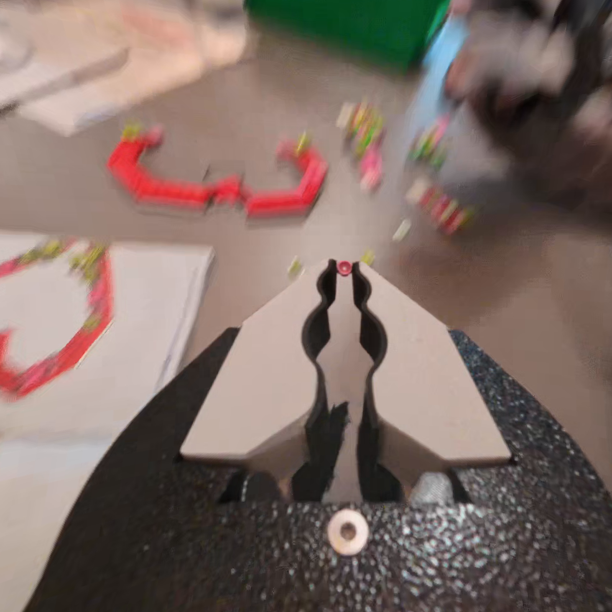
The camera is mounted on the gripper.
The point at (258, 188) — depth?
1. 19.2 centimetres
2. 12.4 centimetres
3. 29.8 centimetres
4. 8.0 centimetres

3.

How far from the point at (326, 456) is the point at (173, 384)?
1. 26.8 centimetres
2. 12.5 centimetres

2.

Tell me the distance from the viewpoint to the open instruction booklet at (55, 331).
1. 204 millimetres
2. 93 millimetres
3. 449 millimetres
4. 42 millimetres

1.

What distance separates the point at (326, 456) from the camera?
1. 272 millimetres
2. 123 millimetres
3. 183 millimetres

3.

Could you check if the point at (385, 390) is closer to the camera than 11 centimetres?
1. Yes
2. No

1.

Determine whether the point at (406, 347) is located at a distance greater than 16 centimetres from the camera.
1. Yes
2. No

2.

